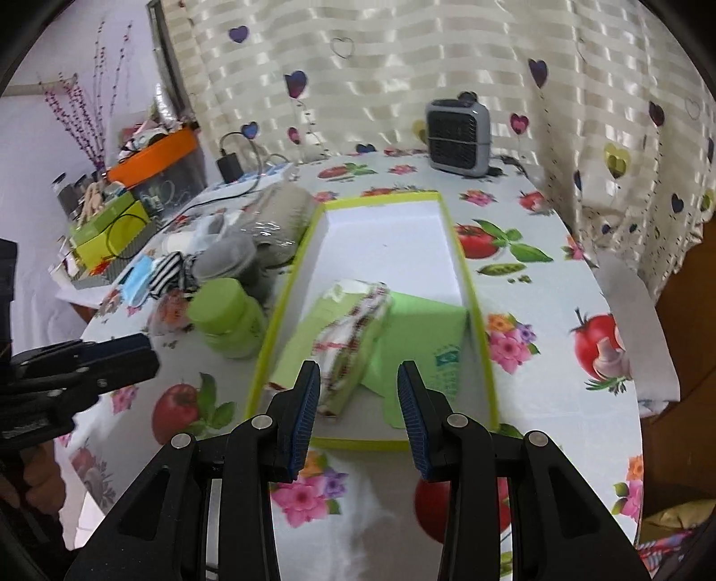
Input: The green jar at pixel (226, 317) — depth? I need it in cm. Round it. Digits only.
Output: 19
Input: Depth-wise, the spot at pixel (489, 364) or the folded cloths at pixel (340, 340): which comes first?
Output: spot at pixel (489, 364)
Input: Work out which of the spot at pixel (360, 480) and the spot at pixel (142, 273) is closer to the camera.
Output: spot at pixel (360, 480)
